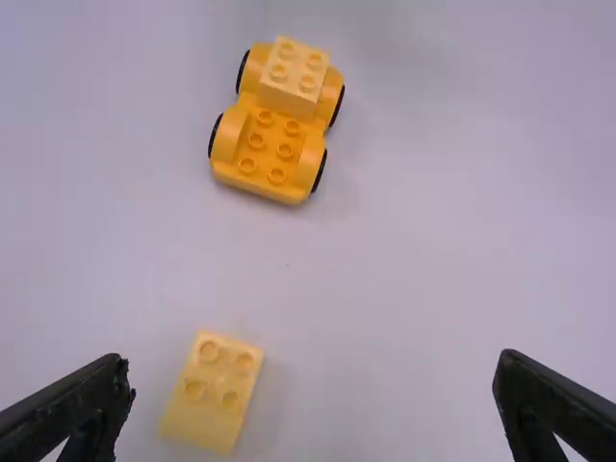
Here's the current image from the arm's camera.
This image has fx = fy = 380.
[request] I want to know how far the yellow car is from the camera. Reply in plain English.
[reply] The yellow car sits about 0.200 metres away.
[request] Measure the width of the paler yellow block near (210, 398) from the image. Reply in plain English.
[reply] I'd put it at 0.030 metres.
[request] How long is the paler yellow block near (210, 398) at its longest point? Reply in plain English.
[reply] I'd say 0.044 metres.
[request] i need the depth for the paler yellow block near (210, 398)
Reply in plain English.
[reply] 0.155 metres or so.
